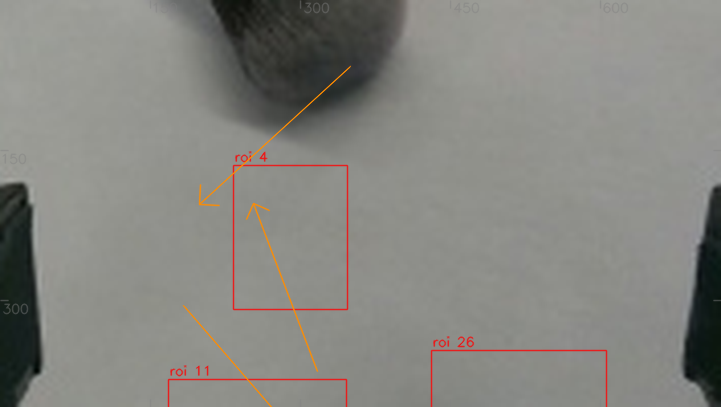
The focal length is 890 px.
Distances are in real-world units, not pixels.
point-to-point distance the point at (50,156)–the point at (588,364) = 10.4 centimeters
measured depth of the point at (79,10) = 19.0 centimeters
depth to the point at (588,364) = 14.3 centimeters
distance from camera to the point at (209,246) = 15.5 centimeters
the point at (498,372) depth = 14.2 centimeters
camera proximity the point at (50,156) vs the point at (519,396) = the point at (519,396)
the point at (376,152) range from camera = 16.7 centimeters
